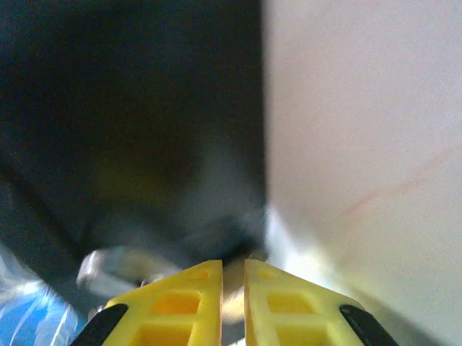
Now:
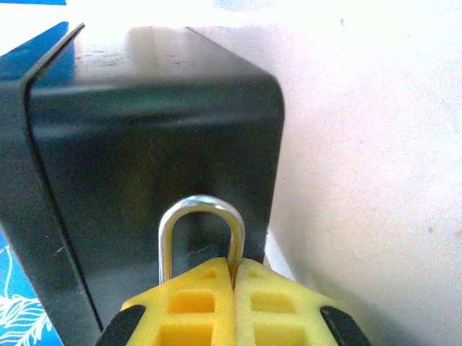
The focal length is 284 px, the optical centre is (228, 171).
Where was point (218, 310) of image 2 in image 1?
on the gripper
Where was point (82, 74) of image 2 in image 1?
out of view
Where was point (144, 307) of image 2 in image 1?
on the gripper
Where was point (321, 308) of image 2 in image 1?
on the gripper
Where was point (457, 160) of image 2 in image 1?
out of view
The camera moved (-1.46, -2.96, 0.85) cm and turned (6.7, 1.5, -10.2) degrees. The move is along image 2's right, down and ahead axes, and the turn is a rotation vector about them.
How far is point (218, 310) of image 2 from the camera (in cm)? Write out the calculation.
Match in image 1: it moves with the camera, so can't triangulate
Depth by eye ≈ 6.2 cm
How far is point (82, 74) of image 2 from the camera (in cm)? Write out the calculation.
Match in image 1: out of view, so can't triangulate
Depth by eye ≈ 7.7 cm
